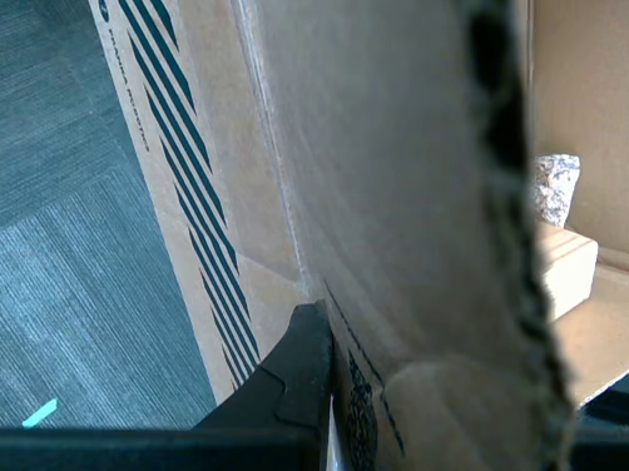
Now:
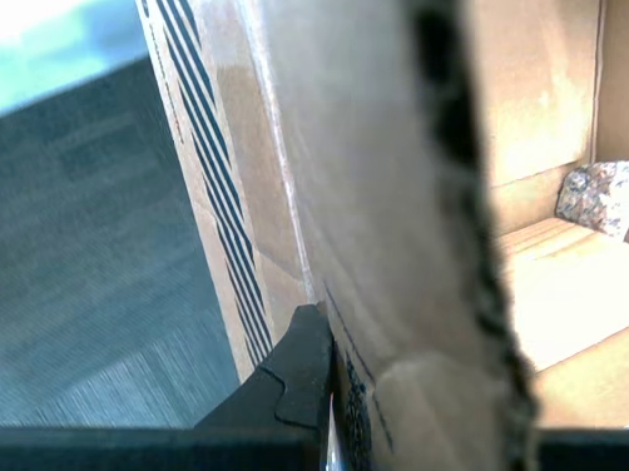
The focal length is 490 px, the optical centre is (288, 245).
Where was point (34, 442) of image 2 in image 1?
on the gripper
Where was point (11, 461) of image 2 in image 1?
on the gripper
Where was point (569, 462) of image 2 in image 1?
on the gripper
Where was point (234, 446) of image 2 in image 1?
on the gripper
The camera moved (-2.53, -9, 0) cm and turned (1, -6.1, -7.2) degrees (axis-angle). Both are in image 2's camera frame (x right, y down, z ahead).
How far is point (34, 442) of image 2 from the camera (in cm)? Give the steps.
Match in image 1: it moves with the camera, so can't triangulate
Depth ≈ 3.3 cm
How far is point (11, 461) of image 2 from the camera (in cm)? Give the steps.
Match in image 1: it moves with the camera, so can't triangulate
Depth ≈ 3.3 cm
